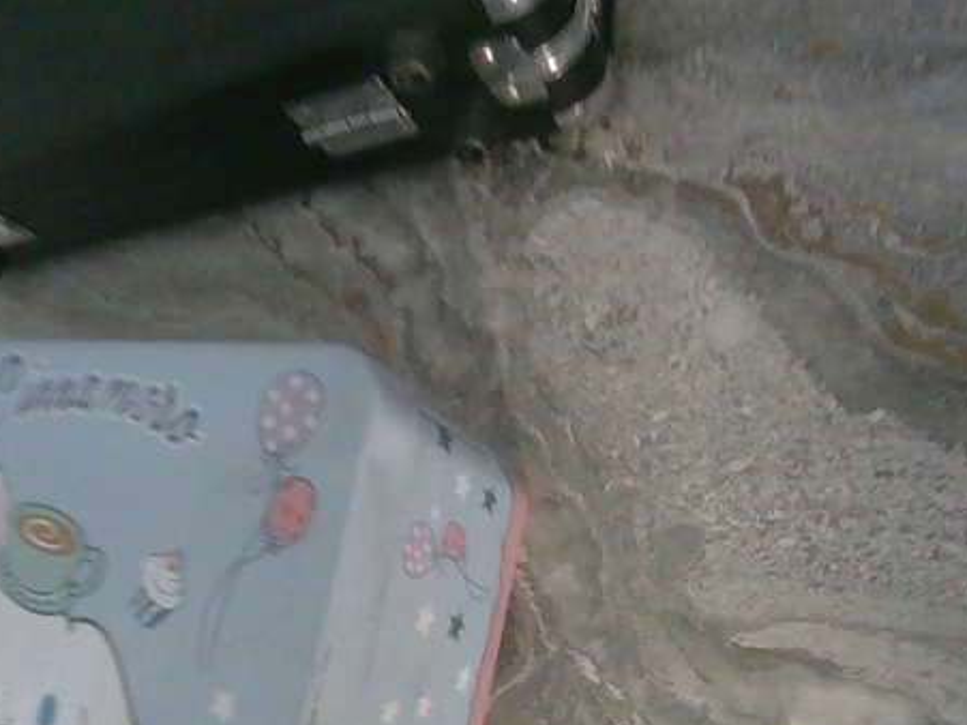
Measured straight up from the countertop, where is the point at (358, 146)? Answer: Approximately 2.6 cm.
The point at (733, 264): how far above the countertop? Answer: Approximately 0.0 cm.
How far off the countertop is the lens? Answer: Approximately 19.3 cm.
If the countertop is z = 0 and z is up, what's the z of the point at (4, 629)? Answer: Approximately 7.5 cm.
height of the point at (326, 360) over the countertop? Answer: Approximately 7.7 cm.
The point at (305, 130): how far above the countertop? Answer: Approximately 3.8 cm.
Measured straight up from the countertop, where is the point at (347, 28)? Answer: Approximately 6.2 cm.
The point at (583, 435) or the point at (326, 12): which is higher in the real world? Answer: The point at (326, 12).
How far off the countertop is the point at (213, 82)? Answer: Approximately 6.1 cm.
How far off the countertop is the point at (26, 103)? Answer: Approximately 6.5 cm.
